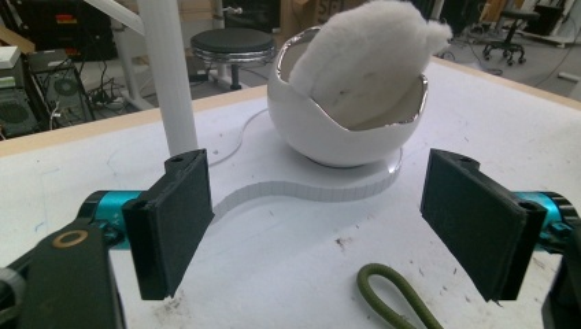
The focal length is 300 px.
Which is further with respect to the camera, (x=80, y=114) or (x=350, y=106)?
(x=80, y=114)

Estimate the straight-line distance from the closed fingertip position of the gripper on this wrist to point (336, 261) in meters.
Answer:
0.113

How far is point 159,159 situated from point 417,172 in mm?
254

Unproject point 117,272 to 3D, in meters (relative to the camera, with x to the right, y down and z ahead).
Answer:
(-0.112, 0.069, 0.190)

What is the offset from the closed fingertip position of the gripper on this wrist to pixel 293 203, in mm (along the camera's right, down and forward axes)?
(-7, 25, 137)

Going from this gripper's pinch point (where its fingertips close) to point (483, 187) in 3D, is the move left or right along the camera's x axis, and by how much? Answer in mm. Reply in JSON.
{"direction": "right", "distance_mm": 41}

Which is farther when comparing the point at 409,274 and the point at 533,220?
the point at 409,274

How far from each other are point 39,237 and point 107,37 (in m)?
2.499

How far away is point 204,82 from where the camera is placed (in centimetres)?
207.0

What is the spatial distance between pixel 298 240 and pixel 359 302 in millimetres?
60

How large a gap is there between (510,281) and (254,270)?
15.4 cm

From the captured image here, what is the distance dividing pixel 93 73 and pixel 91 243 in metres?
2.449

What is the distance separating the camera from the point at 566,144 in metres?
0.364

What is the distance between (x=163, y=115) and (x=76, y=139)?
0.593 ft

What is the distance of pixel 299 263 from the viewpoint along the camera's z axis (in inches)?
8.00

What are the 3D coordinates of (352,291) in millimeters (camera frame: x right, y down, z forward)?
(40, 81, 190)

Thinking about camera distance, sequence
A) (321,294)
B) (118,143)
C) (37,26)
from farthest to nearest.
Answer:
1. (37,26)
2. (118,143)
3. (321,294)

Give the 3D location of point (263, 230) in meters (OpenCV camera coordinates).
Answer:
(-0.020, 0.050, 0.225)

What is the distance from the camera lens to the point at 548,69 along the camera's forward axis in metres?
2.898

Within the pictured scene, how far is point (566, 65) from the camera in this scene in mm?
3038

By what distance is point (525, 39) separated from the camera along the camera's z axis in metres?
3.616

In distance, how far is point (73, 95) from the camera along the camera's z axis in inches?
51.40

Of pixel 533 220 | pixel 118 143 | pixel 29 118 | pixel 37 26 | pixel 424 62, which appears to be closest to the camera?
pixel 533 220

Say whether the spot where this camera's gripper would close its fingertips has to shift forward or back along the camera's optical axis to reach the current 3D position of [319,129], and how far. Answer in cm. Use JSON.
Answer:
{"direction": "forward", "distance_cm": 11.0}

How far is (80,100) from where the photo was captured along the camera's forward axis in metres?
1.332

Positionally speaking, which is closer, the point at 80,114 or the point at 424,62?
the point at 424,62

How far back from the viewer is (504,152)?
0.339 metres
